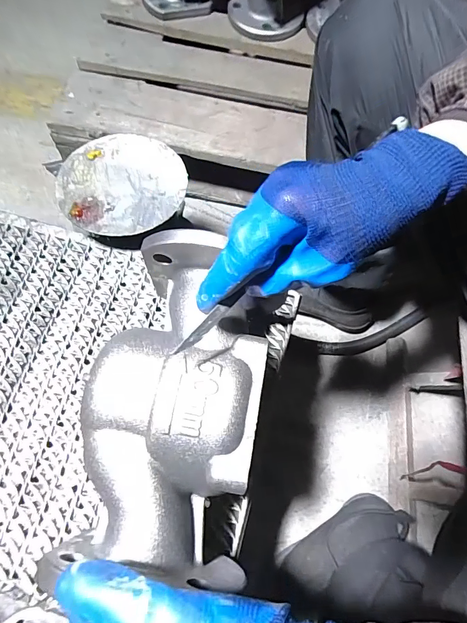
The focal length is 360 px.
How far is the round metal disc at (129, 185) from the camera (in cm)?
47.3
